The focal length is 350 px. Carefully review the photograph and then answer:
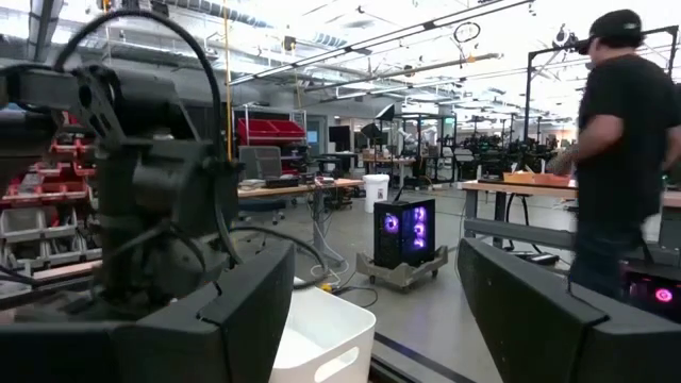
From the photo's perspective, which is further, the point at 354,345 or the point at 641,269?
the point at 641,269

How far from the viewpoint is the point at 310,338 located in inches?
18.15

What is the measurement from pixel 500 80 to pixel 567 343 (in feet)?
18.757

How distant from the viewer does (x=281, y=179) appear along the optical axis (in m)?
2.578

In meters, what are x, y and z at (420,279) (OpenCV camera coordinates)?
(0.578, 0.631, 2.513)

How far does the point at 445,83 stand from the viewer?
506.3cm

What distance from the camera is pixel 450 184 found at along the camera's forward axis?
200.11 inches

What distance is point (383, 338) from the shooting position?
1.789 metres

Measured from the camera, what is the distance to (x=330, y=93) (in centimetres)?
508.9

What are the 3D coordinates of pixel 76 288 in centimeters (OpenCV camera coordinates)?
(-49.5, 17.9, 63.5)

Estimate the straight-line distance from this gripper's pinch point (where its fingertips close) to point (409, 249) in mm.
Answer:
2421

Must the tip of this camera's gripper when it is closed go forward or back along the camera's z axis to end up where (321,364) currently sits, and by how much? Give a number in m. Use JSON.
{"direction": "forward", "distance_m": 0.211}

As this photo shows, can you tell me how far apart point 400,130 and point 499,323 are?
16.573ft

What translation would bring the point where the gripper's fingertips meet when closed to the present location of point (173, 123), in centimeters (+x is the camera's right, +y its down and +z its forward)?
(-15.4, -7.7, 18.3)

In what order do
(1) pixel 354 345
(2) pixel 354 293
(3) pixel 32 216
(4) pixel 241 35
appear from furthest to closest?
(4) pixel 241 35
(2) pixel 354 293
(3) pixel 32 216
(1) pixel 354 345

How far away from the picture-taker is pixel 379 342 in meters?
1.756

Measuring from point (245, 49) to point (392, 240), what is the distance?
3495 millimetres

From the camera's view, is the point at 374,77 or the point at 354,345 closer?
the point at 354,345

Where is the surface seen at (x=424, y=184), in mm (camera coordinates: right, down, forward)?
(1186, -119, 4968)

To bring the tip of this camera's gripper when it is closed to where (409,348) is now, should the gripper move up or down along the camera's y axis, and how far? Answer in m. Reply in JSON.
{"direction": "down", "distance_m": 0.753}

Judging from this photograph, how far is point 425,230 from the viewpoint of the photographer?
2555 millimetres

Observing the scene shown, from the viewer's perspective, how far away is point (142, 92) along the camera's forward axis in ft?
0.898

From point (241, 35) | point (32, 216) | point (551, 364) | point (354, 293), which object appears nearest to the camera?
point (551, 364)

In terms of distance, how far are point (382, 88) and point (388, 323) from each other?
12.913ft

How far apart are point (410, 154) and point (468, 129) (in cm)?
98.3

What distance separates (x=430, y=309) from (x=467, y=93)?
391.0cm
